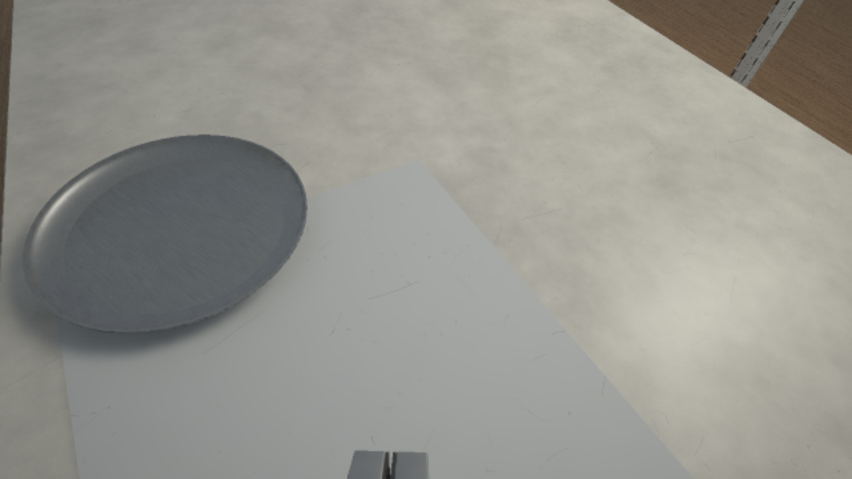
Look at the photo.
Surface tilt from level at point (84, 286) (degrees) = 1
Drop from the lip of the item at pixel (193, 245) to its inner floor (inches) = 0.5
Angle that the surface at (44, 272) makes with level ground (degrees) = 26
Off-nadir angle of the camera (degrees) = 40
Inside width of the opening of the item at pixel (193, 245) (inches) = 7.6
